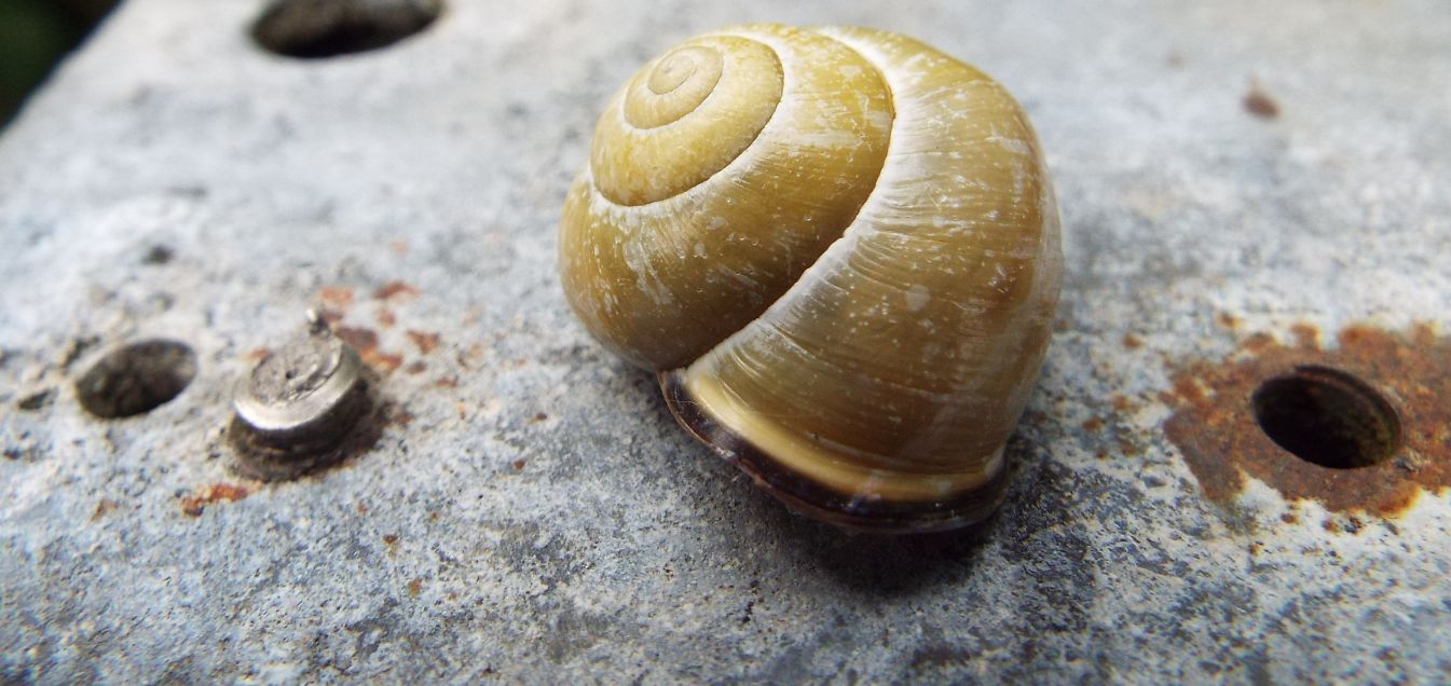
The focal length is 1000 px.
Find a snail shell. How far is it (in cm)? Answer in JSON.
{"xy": [825, 264], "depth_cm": 3.4}
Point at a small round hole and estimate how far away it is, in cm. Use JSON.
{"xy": [1328, 417], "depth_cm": 4.3}
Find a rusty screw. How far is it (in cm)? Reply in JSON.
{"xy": [299, 403], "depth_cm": 4.2}
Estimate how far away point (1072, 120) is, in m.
0.055
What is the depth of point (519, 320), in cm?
4.7
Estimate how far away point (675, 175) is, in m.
0.035
